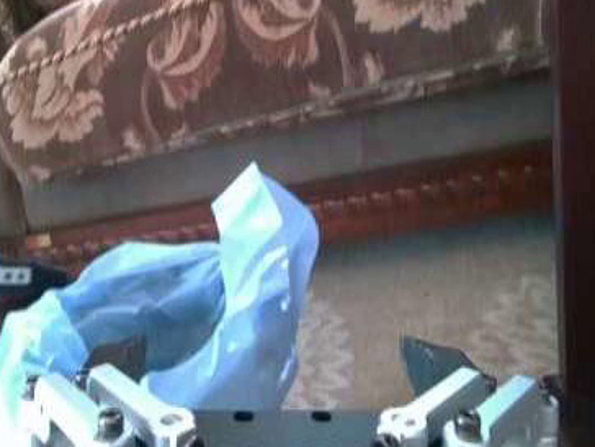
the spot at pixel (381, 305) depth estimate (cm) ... 93
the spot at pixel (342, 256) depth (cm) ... 108
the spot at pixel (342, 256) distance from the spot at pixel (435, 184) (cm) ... 24
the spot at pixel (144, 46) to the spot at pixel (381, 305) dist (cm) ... 51
